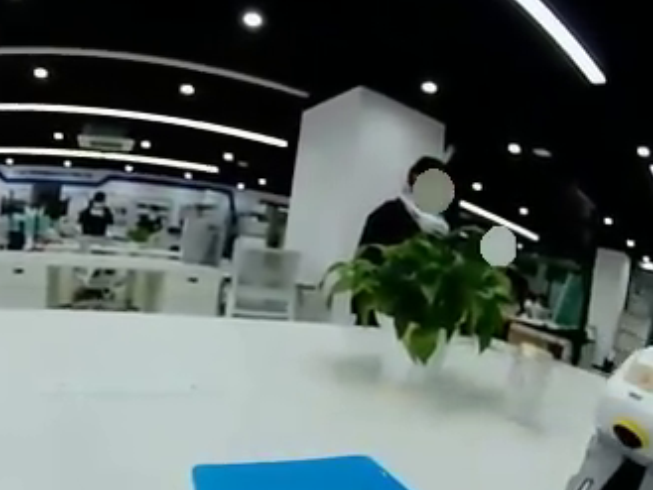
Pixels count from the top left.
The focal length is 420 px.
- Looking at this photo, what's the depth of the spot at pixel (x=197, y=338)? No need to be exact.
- 89 centimetres from the camera.
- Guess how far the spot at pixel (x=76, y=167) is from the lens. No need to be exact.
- About 466 centimetres.
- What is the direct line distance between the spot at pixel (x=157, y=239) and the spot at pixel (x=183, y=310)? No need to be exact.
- Around 256 centimetres, point to point.
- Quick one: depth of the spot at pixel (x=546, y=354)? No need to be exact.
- Estimated at 68 centimetres.
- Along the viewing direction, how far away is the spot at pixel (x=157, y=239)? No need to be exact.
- 494 centimetres or so.
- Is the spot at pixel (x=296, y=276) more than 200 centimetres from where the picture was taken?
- Yes.
